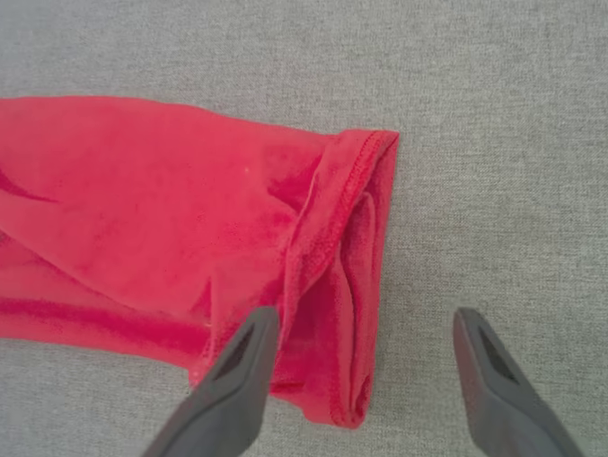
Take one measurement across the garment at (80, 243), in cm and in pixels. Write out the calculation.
Physical size ≈ 12.1 cm
Edges: (70, 343), (97, 97)
Size in pixels = sqrt((97 - 70)^2 + (343 - 97)^2) = 247 px
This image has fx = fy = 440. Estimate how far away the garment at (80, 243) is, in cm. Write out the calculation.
Distance = focal length * physical size / size in pixels = 440 * 12.1 / 247 = 21.6 cm
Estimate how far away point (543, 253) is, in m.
0.17
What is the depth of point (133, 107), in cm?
21.1
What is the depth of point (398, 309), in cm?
18.0
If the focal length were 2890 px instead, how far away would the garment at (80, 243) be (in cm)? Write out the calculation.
Distance = focal length * physical size / size in pixels = 2890 * 12.1 / 247 = 141.6 cm
